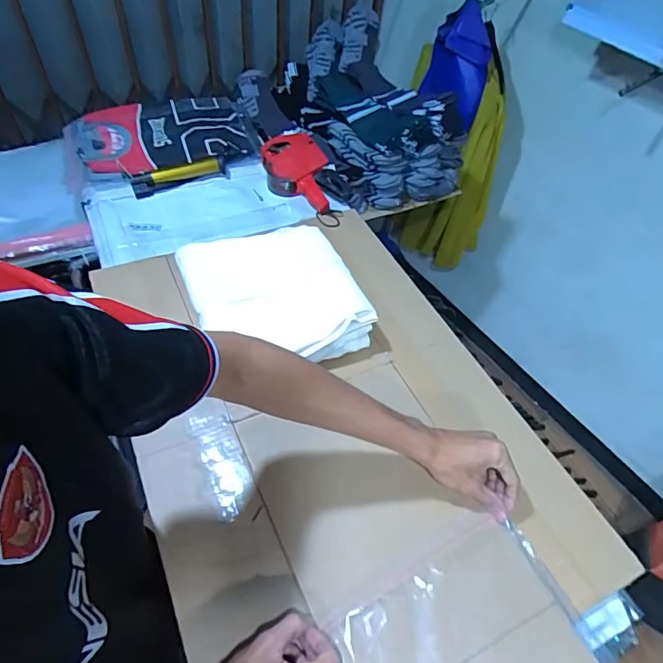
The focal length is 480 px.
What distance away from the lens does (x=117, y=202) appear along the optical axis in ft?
3.03

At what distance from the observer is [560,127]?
5.280ft

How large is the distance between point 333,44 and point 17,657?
4.827ft

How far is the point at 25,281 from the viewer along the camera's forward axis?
28.2 cm

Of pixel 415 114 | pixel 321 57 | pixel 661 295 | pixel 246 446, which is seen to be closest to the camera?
pixel 246 446

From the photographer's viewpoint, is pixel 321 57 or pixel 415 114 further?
pixel 321 57

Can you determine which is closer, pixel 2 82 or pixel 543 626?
pixel 543 626

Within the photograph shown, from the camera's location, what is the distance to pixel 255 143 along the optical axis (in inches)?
42.65

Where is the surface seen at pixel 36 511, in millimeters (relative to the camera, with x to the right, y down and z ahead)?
(-176, 108, 287)

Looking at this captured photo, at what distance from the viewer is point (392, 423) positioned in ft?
1.79

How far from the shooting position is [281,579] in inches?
21.04

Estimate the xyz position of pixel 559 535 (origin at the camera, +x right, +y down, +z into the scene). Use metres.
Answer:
(0.280, 0.250, 0.589)

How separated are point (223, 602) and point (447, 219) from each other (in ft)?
4.96

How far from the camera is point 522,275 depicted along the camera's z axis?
1.90 meters

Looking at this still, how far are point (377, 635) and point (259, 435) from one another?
272mm

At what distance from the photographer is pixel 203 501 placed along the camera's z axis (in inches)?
23.00

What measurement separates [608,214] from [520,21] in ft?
2.31

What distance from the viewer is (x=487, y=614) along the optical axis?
52.0 centimetres

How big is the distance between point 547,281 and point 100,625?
1.85 m

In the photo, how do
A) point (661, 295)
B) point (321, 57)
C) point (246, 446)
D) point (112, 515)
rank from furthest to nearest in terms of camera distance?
1. point (661, 295)
2. point (321, 57)
3. point (246, 446)
4. point (112, 515)

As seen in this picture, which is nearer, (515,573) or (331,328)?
(515,573)

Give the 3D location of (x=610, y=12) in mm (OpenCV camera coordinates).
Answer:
(798, -912, 1369)

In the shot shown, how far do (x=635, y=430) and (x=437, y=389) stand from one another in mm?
1327
